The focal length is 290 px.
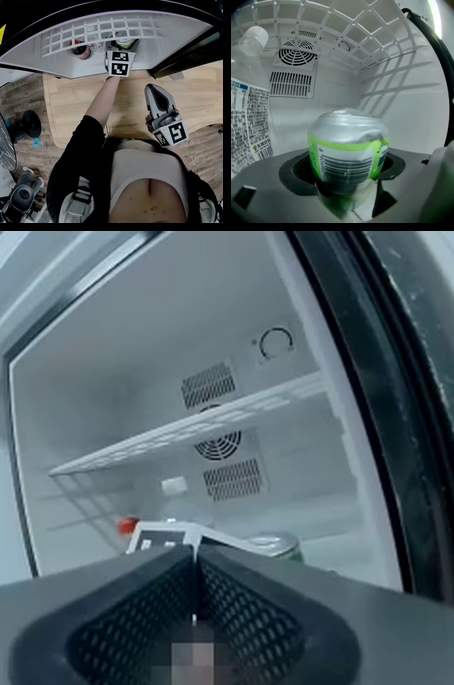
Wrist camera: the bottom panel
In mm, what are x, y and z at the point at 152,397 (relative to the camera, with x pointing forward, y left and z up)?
(465, 127, 100)

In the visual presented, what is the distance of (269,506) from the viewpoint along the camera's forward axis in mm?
399

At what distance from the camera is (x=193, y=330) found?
0.35m

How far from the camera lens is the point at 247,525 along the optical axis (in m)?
0.42

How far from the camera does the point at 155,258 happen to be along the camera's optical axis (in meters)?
0.21

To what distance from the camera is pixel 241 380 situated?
1.298 feet

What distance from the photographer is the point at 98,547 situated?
38.7 cm

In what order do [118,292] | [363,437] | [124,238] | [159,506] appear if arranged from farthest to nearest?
[124,238] → [159,506] → [118,292] → [363,437]

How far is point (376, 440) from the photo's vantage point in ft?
0.49

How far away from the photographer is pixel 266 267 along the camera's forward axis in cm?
25.5

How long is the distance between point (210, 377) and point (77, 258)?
0.87 m

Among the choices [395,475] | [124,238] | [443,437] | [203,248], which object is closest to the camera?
[443,437]

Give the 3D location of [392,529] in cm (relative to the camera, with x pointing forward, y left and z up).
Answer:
(15.3, -9.2, -4.2)

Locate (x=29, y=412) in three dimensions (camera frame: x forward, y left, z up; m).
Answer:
(0.331, 0.265, 0.053)

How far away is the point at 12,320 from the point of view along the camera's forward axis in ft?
3.30

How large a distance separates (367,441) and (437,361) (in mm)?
63

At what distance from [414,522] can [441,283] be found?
10.5 cm

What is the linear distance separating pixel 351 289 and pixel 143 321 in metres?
0.26

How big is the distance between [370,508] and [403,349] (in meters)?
0.09

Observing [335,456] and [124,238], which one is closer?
[335,456]

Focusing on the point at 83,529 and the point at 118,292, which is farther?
the point at 83,529

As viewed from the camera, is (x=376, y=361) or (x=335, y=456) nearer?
(x=376, y=361)
